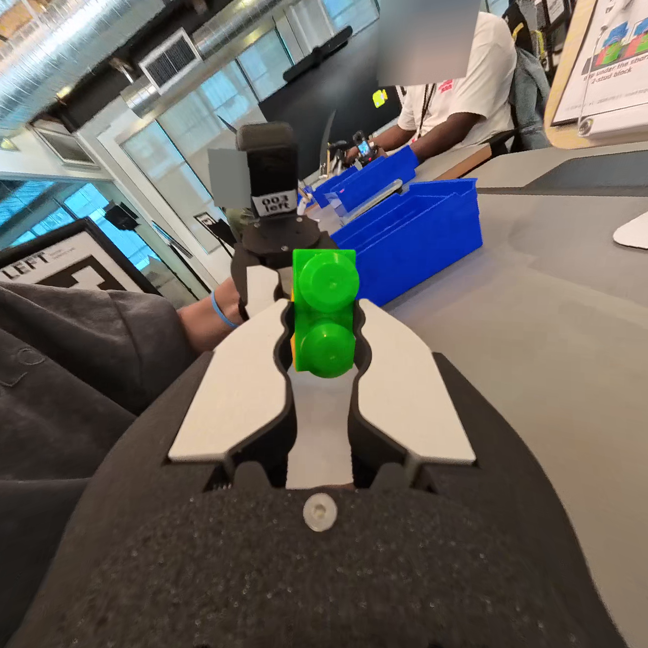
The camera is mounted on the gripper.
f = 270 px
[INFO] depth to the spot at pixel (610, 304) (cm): 24.7
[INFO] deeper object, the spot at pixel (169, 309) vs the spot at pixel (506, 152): spot at pixel (506, 152)
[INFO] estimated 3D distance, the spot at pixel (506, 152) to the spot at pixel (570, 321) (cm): 115.0
